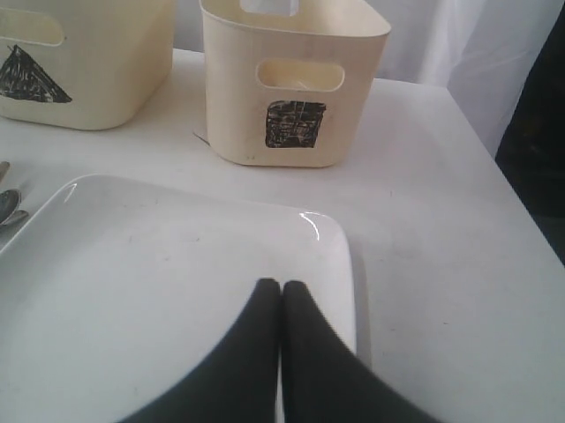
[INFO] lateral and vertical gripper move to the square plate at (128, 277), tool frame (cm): left 10.6, down 9.3
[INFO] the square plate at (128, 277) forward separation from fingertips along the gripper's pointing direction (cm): 16.8
